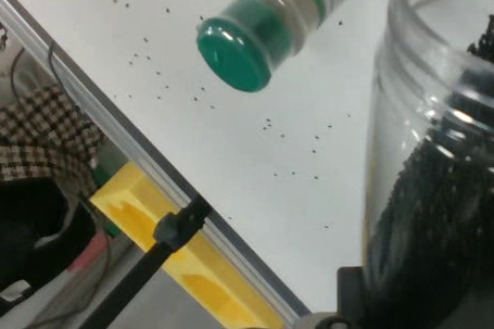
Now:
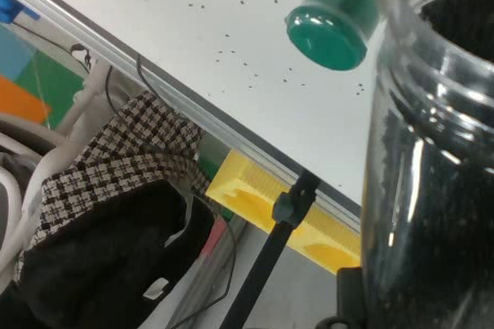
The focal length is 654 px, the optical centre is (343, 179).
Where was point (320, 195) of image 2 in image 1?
[208, 224]
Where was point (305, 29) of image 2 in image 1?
[215, 42]
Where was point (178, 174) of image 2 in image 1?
[67, 175]
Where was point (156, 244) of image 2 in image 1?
[26, 243]
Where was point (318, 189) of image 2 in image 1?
[208, 217]
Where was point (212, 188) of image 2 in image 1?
[98, 195]
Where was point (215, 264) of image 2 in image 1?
[87, 279]
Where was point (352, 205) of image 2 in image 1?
[239, 241]
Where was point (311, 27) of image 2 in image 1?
[221, 41]
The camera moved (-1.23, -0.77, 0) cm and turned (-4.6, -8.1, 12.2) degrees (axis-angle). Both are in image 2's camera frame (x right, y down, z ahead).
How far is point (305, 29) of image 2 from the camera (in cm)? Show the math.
Match in image 1: (215, 42)
Lens distortion: small
Without the rotation = (215, 42) rotated by (4.6, 8.1, -12.2) degrees = (276, 10)
Shift in x = 276 − 305 = -29 px
Pixels from centre = 276 − 343 = -67 px
Depth = (focal length × move right − pixels from centre × move ahead) ÷ shift = (654 × (-1.23) − (-67) × 0) ÷ (-29) = (-804.42 − 0) ÷ (-29) = -804.42 ÷ (-29) = 27.7 cm
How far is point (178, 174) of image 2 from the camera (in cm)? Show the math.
Match in image 1: (67, 175)
Lens distortion: small
Without the rotation = (67, 175) rotated by (4.6, 8.1, -12.2) degrees = (169, 170)
Shift in x = 169 − 178 = -9 px, too small to triangulate
Estimated depth ≈ 130.4 cm
